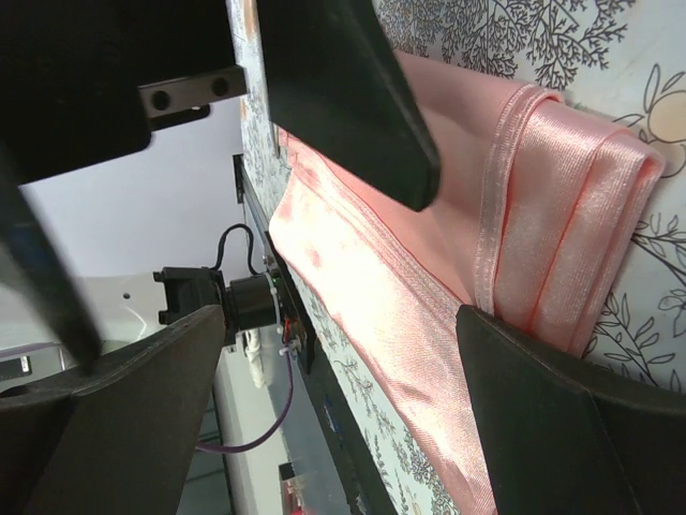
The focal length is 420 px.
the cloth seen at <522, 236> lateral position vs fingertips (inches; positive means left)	-1.9
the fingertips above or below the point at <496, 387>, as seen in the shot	above
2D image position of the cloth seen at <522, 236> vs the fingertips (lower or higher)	higher
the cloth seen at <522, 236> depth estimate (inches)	4.4
